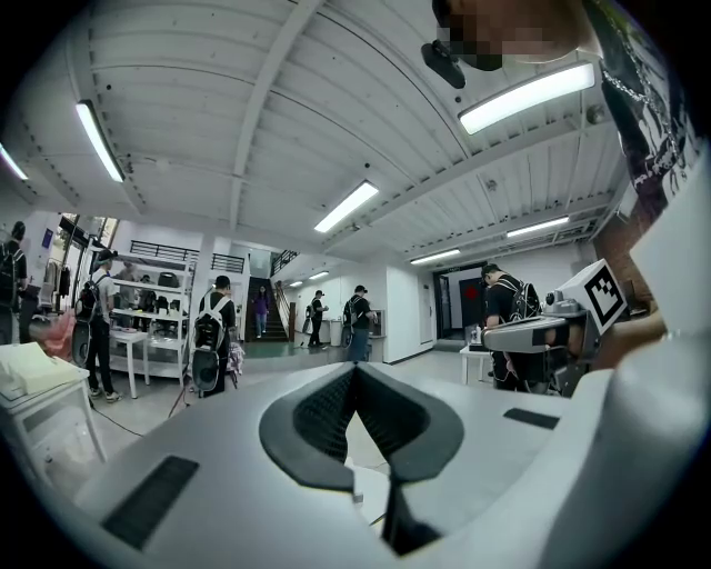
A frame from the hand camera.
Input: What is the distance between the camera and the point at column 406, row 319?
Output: ~421.3 centimeters
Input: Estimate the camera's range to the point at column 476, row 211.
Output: ~248.6 centimeters
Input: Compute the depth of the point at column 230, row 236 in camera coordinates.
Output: ~282.1 centimeters
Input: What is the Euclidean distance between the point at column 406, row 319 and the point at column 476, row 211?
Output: ~295.0 centimeters
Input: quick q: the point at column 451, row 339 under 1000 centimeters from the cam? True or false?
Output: true
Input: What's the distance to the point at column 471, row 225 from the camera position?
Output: ~292.0 centimeters
